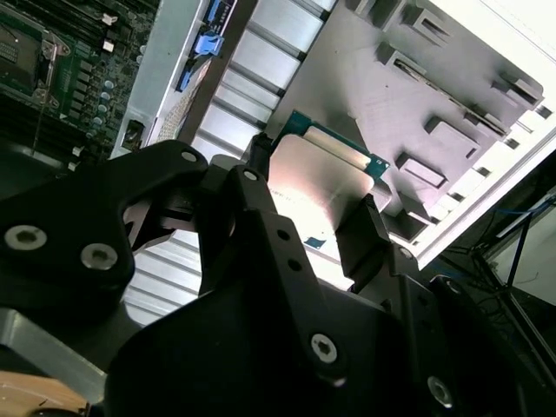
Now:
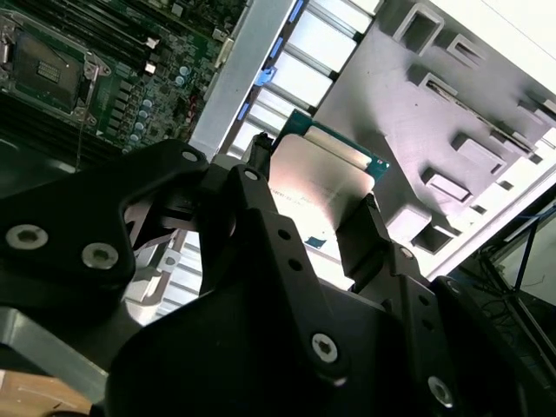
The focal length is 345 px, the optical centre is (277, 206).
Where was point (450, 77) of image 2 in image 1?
[418, 56]
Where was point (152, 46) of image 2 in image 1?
[109, 23]
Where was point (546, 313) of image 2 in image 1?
[540, 310]
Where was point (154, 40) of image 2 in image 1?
[110, 16]
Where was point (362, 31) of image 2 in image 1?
[328, 9]
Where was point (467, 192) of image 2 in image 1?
[443, 178]
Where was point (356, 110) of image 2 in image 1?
[325, 92]
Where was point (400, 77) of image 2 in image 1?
[368, 57]
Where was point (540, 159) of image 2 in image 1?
[517, 144]
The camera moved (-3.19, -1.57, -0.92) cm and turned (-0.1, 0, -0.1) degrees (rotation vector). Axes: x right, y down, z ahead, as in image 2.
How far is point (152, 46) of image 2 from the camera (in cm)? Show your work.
Same point in image 1: (109, 23)
Lens distortion: small
With the camera's turn undone = (109, 23) rotated by (0.1, 0, 0.1) degrees = (109, 22)
Disparity in x = 109 - 152 = -43 px
Pixels from centre = 109 - 277 = -168 px
Depth = (focal length · move right - pixels from centre · move ahead) / disparity = (345 · (-3.19) - (-168) · (-0.92)) / (-43) = (-1100.55 - 154.56) / (-43) = -1255.11 / (-43) = 29.2 cm
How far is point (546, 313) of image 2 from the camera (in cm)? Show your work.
Same point in image 1: (540, 310)
Lens distortion: small
With the camera's turn undone = (540, 310) rotated by (0.1, 0, 0.1) degrees = (540, 310)
Disparity in x = 540 - 546 = -6 px, too small to triangulate
Depth ≈ 163.1 cm
